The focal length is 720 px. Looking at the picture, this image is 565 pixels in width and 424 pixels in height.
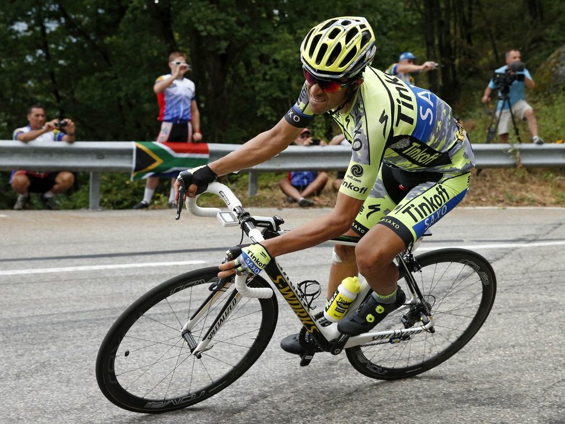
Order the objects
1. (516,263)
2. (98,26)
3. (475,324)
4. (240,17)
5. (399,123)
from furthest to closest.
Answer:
(98,26) > (240,17) > (516,263) > (475,324) > (399,123)

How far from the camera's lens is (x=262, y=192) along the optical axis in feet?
35.2

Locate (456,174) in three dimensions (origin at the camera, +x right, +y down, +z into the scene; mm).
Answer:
(943, -202, 3901)

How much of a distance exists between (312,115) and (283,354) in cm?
154

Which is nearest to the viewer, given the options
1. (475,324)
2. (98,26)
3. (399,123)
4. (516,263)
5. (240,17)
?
(399,123)

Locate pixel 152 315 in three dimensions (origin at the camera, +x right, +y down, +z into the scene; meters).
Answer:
(-0.61, 0.49, 3.38)

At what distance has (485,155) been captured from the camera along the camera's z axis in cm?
1068

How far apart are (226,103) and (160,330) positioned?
16.1m

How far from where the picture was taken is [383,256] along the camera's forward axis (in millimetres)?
3518

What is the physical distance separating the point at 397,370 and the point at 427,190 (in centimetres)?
109

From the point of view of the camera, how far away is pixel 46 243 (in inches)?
287

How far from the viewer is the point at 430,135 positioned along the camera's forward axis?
12.0 feet

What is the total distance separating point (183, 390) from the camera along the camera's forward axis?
3.72 meters

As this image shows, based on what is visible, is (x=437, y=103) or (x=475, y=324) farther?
(x=475, y=324)

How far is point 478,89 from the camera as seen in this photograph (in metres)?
19.0

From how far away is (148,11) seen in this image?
18.3 metres

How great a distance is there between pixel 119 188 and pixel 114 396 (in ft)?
37.2

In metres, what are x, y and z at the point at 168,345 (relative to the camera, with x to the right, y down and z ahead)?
(-0.62, 0.72, 3.90)

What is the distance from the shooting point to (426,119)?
3.60m

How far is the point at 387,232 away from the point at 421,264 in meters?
0.60

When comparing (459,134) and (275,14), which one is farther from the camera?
(275,14)

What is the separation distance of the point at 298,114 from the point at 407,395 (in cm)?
165

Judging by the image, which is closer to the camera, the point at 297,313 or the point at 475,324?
the point at 297,313
